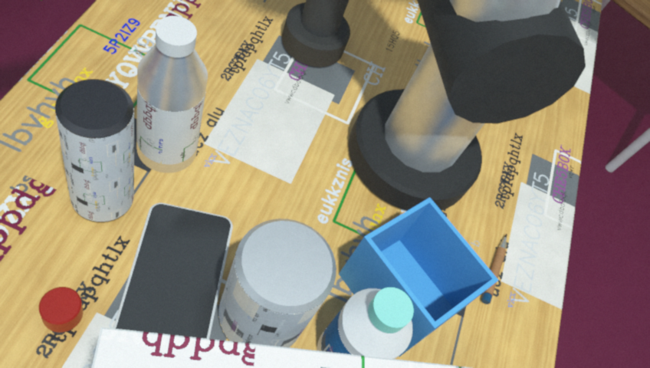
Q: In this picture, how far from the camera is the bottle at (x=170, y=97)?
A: 48.4 centimeters
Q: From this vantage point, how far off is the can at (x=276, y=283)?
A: 42.6 centimeters
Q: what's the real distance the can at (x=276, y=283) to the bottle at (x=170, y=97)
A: 17.3 centimeters
